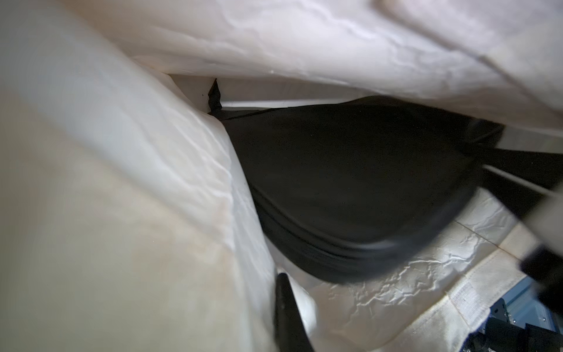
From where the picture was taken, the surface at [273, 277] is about 10.7 cm away.
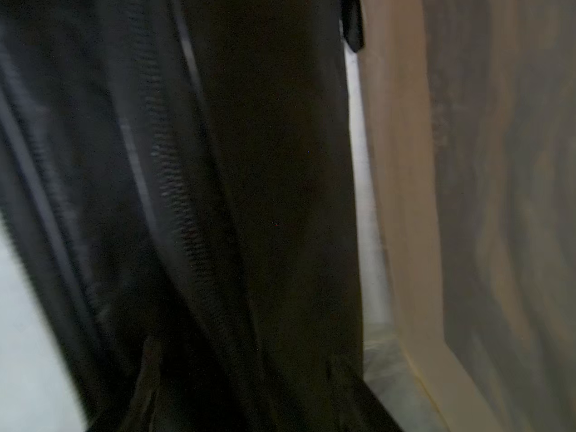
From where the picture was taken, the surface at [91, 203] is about 7.5 cm away.
